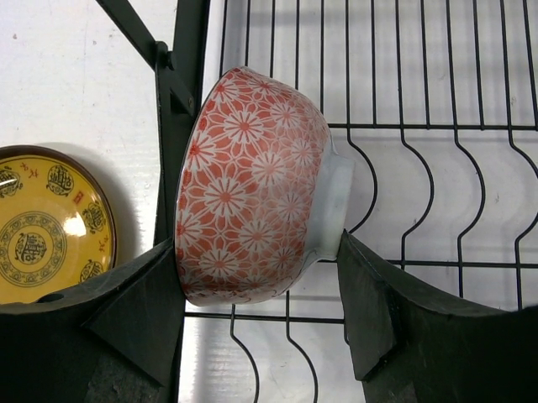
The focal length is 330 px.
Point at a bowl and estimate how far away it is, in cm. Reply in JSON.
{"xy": [252, 185], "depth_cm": 11.2}
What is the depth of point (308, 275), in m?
0.22
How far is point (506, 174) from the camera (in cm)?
23.0
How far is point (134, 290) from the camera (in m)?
0.09
